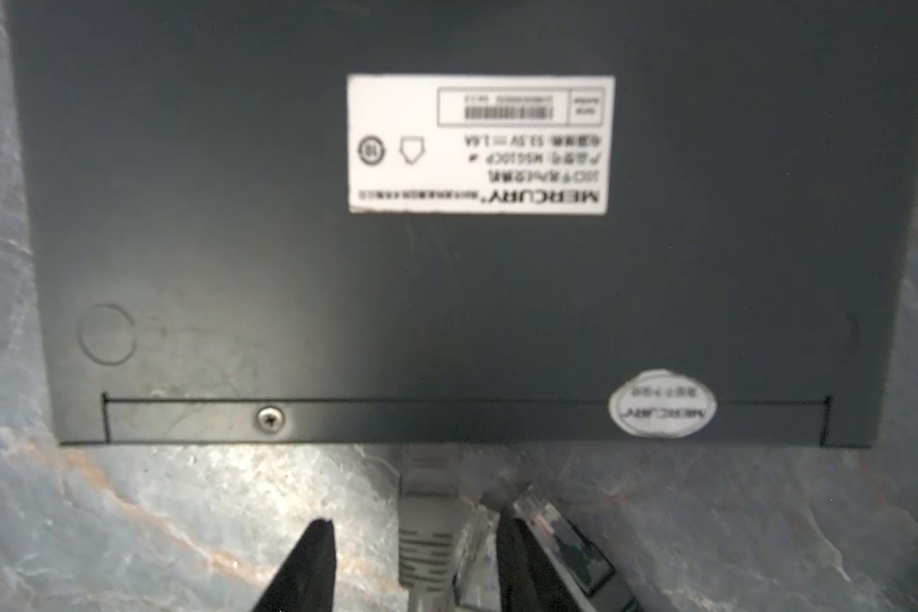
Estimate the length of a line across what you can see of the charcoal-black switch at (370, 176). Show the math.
Actual size ≈ 15.9 cm
Edges: (25, 176), (917, 176)
Apparent size = 917 − 25 = 892 px
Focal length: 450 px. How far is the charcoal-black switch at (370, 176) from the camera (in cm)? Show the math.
Distance from the camera = focal length × actual size ÷ apparent size = 450 × 15.9 ÷ 892 = 8.0 cm
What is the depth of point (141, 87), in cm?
7.8
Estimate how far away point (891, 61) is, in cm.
7.7
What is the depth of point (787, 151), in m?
0.079
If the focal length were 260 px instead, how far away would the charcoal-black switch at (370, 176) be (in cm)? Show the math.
Distance from the camera = focal length × actual size ÷ apparent size = 260 × 15.9 ÷ 892 = 4.6 cm
